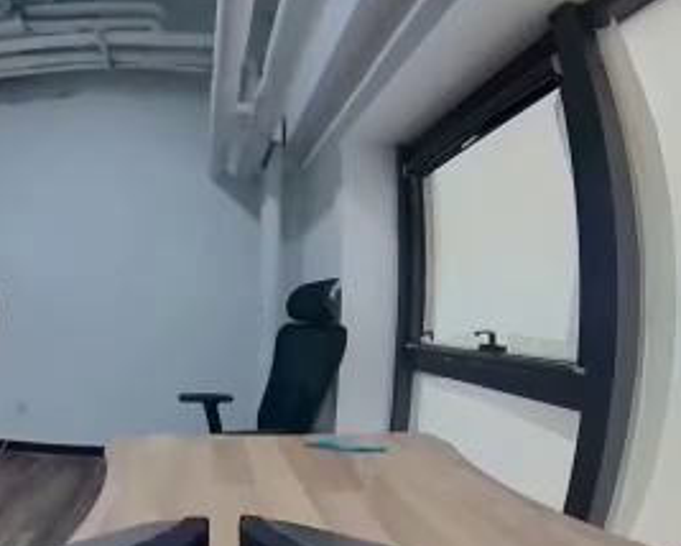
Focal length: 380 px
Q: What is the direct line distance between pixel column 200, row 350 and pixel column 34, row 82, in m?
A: 2.40m
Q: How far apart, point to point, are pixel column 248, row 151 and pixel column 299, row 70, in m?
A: 0.86m
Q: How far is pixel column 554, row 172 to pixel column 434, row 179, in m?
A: 0.60m
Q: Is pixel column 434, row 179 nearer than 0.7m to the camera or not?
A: Nope
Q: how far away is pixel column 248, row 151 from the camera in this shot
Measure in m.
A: 2.20m
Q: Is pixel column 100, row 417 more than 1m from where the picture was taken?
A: Yep
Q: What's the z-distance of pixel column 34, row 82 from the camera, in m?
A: 2.18m
